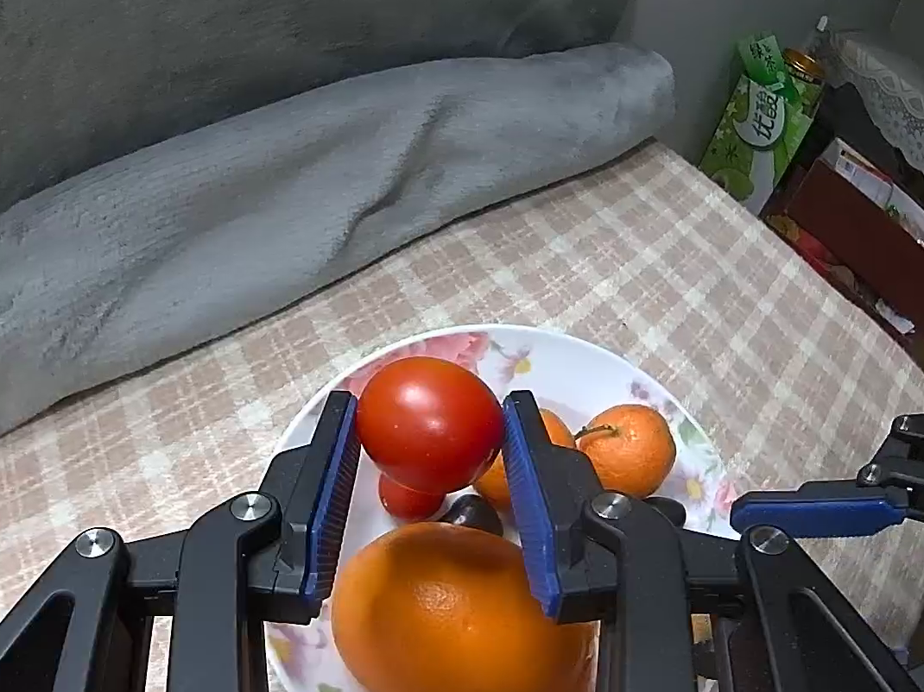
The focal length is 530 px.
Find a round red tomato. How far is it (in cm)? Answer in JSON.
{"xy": [428, 423], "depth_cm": 10.2}
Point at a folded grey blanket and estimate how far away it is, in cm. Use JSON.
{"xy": [199, 216], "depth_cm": 21.4}
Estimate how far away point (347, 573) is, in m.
0.13
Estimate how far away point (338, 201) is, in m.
0.25
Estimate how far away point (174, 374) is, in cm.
21.4
